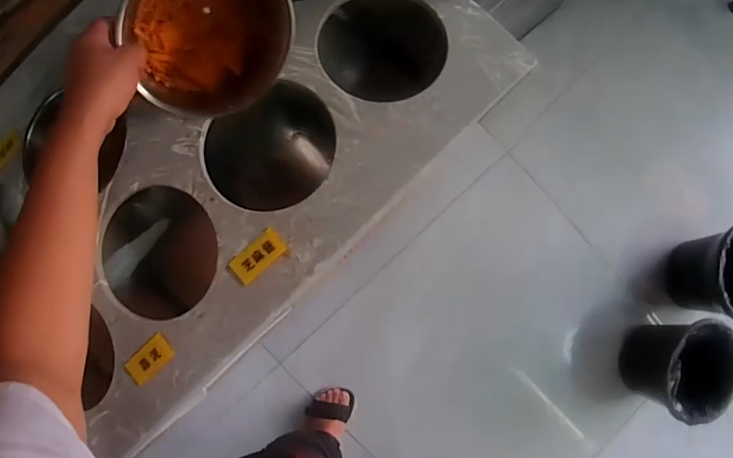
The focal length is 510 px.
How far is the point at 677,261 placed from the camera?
1209 millimetres

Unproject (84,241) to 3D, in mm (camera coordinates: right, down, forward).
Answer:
(-206, 10, 332)

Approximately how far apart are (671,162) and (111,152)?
1412 mm

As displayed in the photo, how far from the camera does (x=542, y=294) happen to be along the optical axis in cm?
125.5

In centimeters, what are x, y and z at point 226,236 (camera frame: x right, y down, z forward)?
(-14.7, 0.9, 52.1)

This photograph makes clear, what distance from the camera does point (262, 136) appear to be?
76.0 cm

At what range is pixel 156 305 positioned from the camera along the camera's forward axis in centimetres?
65.6

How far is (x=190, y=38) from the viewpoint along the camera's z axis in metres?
0.459

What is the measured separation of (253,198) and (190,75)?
1.011 ft

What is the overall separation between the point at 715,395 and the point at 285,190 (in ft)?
3.613

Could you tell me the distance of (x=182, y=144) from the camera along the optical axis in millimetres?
530

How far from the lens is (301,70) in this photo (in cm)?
54.7

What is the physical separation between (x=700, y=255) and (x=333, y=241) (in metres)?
1.084

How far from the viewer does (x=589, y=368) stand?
4.105ft

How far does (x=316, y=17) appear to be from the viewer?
21.94 inches

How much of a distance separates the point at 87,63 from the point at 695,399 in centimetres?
130.6

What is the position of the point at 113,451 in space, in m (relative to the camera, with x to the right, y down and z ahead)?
(-0.283, 0.250, 0.481)
